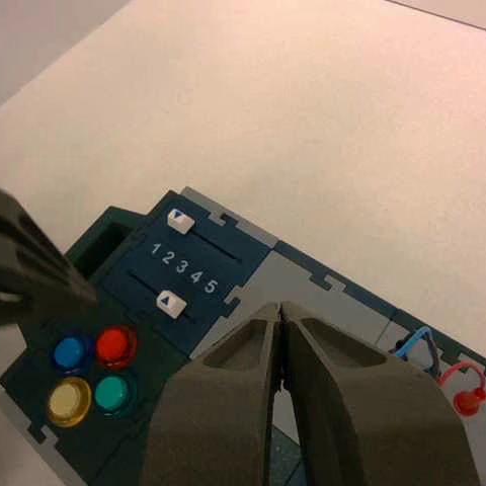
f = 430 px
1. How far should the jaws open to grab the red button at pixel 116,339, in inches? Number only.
1.1
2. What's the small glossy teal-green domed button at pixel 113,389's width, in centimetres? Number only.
2.4
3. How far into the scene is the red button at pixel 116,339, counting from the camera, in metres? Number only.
0.306
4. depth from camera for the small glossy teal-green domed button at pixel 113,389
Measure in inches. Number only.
11.3
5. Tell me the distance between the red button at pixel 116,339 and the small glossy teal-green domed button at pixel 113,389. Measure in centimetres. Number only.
3.5
